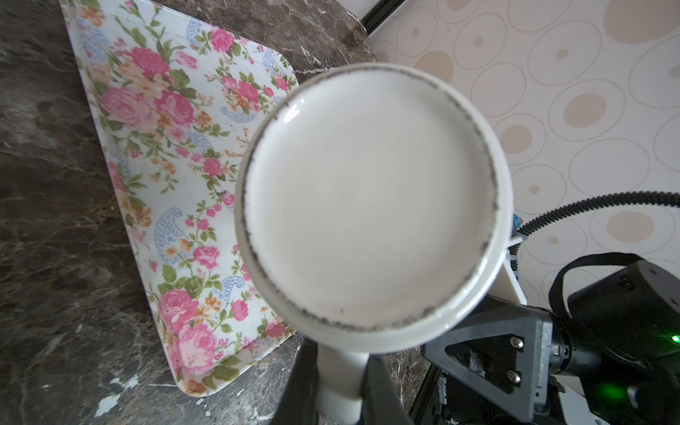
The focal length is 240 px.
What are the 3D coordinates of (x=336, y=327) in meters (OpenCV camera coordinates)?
(0.000, 0.025, 0.055)

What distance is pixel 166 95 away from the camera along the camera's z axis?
20.6 centimetres

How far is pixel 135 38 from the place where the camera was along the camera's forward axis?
0.657 ft

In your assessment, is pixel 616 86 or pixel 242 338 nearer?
pixel 242 338

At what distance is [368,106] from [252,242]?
4.5 cm

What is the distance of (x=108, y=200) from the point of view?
6.40 inches

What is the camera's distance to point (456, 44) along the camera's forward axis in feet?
1.863

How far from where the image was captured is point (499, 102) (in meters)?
0.539

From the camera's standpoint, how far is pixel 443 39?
1.905 feet

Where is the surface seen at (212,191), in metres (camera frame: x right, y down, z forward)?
(-0.111, -0.018, 0.211)

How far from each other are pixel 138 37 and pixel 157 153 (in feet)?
0.332

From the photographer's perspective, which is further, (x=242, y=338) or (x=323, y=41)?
(x=323, y=41)

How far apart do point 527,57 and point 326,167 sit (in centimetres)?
65.9

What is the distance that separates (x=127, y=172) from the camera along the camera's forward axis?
0.560 ft

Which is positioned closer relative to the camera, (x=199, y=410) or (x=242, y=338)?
(x=199, y=410)

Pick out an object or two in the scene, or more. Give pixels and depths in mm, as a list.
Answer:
- handle (340, 383): 66 mm

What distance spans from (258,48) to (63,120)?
0.665 feet

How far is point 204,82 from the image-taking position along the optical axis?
235 mm
